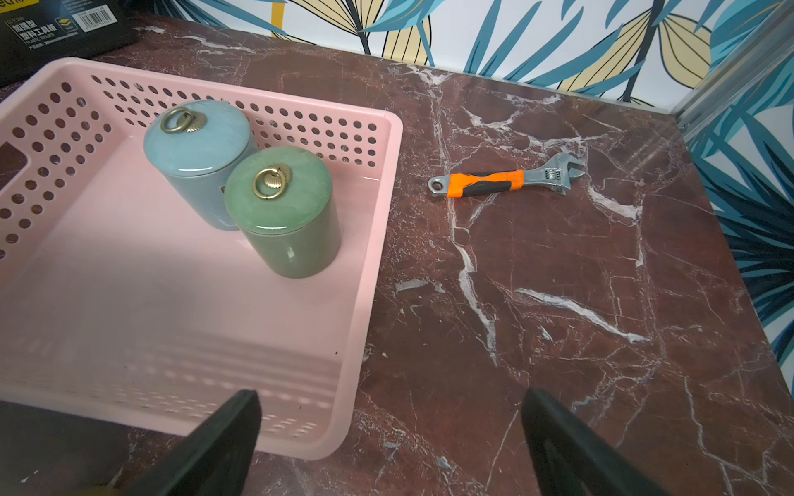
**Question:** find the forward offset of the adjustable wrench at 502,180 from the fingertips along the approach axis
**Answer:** 10.4 in

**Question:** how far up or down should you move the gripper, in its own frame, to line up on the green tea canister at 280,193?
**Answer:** 1.2 in up

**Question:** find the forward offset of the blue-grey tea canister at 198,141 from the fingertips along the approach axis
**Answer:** 6.5 in

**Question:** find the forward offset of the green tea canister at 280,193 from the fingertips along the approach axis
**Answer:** 5.1 in

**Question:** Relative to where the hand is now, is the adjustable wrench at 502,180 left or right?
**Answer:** Right

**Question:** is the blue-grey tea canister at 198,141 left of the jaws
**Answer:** Yes

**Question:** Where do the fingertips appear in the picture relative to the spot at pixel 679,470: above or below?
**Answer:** Above

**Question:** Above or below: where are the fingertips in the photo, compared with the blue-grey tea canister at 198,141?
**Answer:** Below

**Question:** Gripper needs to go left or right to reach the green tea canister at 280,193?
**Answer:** Left

